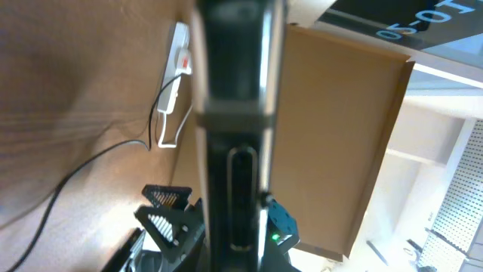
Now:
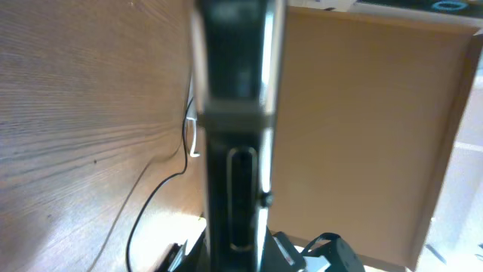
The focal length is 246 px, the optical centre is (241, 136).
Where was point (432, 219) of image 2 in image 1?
[366, 212]
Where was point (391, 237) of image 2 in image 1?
[332, 228]
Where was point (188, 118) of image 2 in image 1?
[159, 110]
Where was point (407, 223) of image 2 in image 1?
[345, 216]
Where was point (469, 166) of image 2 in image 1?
[404, 172]
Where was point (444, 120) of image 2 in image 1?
[380, 130]
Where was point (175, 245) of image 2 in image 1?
[137, 229]
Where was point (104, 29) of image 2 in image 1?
[98, 30]
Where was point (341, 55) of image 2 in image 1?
[301, 66]
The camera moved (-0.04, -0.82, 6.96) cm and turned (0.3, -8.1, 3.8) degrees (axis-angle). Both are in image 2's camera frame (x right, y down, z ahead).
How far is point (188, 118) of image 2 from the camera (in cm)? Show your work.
Match in image 1: (159, 110)
Lens distortion: small
With the camera's turn undone = (159, 110) rotated by (-0.3, 8.1, -3.8) degrees = (195, 116)
Shift in x = 195 - 188 = 7 px, too small to triangulate
Depth by eye: about 51.9 cm
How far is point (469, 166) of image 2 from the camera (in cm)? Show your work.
Match in image 1: (404, 172)
Lens distortion: small
With the camera's turn undone = (404, 172) rotated by (-0.3, 8.1, -3.8) degrees = (462, 164)
Shift in x = 462 - 469 = -7 px, too small to triangulate
Depth by eye: about 227.1 cm
